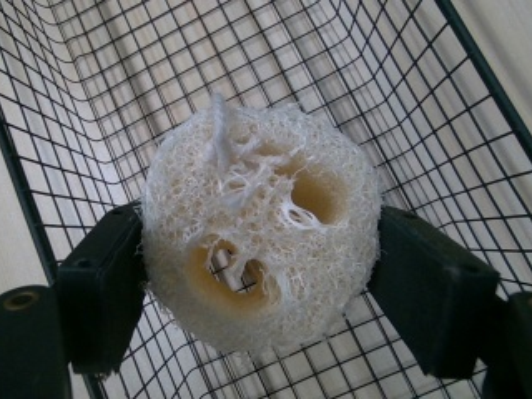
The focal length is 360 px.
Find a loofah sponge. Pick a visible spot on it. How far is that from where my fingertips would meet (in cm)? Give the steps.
Where the fingertips would meet: at (250, 220), depth ≈ 11.2 cm
Loofah sponge: at (260, 198), depth ≈ 7.0 cm
Forward = object depth − fingertip depth = 7.0 − 11.2 = -4.2 cm
Right of the fingertips ≈ -0.1 cm
Down from the fingertips ≈ -0.7 cm
Total distance = √(forward² + right² + down²) = √((-4.2)² + (-0.1)² + (-0.7)²) = 4.3 cm
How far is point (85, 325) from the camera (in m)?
0.068
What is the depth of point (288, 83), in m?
0.187
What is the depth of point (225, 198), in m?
0.069
